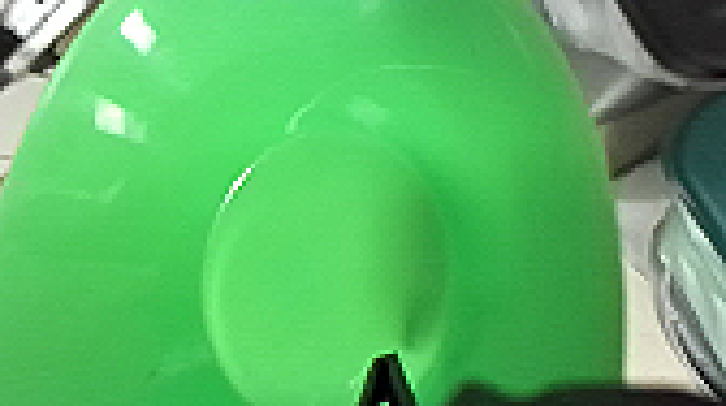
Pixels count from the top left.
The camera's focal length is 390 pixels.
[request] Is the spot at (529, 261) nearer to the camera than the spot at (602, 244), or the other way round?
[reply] That would be the spot at (602, 244).
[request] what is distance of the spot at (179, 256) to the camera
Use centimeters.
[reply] It's 18.5 cm away.
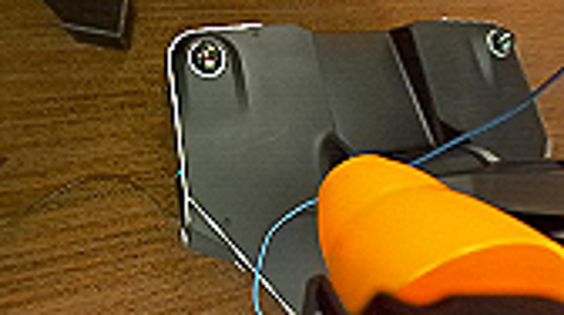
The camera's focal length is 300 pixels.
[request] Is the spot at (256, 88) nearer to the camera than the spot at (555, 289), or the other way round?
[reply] That would be the spot at (555, 289).
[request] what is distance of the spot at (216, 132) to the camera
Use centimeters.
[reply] It's 41.8 cm away.
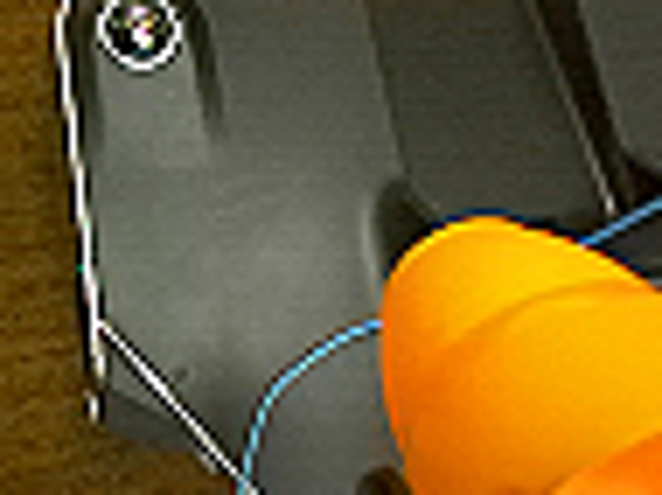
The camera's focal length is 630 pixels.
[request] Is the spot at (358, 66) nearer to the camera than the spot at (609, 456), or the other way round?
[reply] That would be the spot at (609, 456).
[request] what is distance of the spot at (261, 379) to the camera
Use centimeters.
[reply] It's 39.8 cm away.
